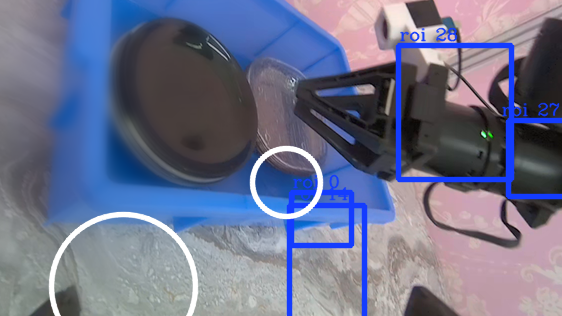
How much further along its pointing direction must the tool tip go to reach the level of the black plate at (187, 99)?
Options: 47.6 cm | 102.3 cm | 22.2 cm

22.2 cm

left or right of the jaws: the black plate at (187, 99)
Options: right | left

left

